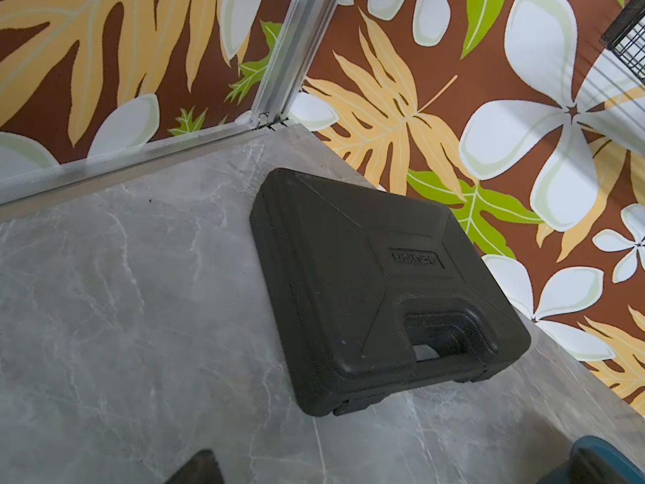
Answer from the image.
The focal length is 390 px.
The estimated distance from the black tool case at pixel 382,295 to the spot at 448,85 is 30.7 centimetres.
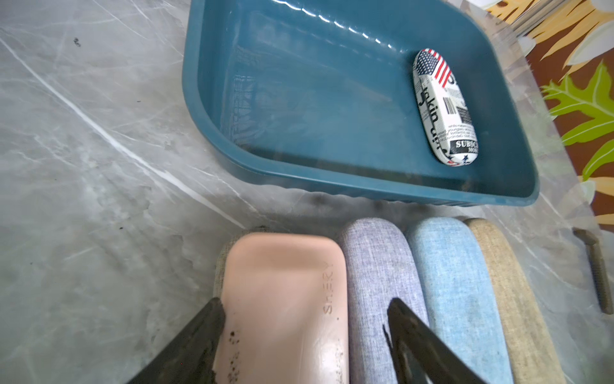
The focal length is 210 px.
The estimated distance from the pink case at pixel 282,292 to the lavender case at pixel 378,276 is 6.2 centimetres.
